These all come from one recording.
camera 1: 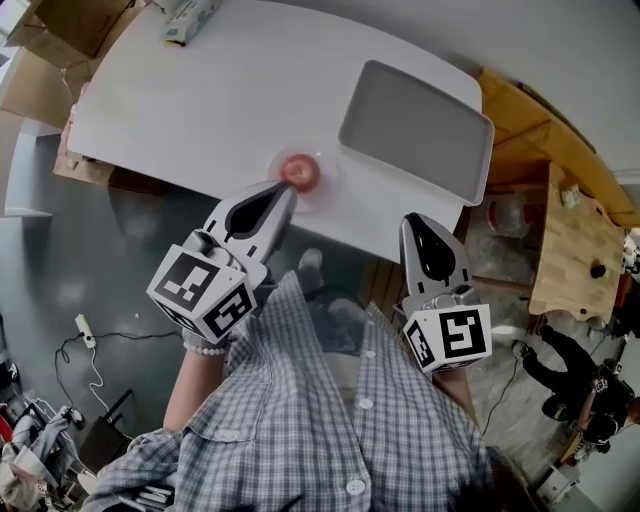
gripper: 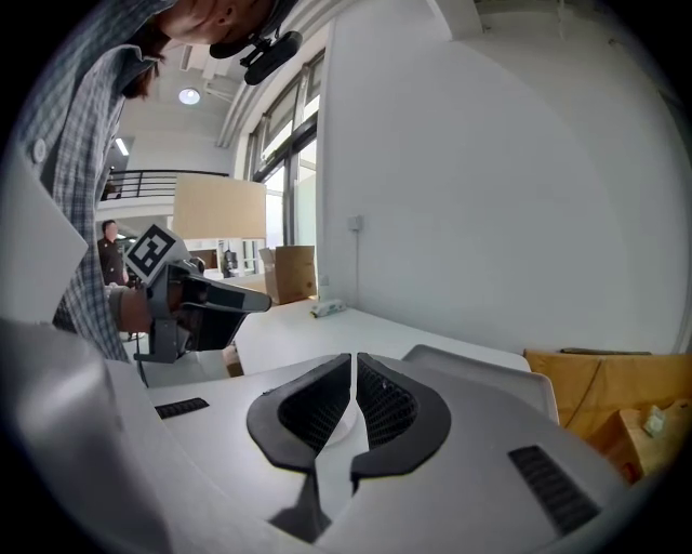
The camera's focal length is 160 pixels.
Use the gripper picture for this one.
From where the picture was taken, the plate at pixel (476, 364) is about 34.2 centimetres away.
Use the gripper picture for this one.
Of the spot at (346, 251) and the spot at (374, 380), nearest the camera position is the spot at (374, 380).
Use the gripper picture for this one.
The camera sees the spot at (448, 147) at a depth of 55.4 centimetres.
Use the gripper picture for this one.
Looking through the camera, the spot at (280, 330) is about 65.0 centimetres away.
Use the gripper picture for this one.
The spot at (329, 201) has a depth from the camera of 107.9 centimetres.
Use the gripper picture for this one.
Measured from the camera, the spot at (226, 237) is 141.7 centimetres away.
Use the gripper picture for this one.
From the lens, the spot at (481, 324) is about 56.9 centimetres away.
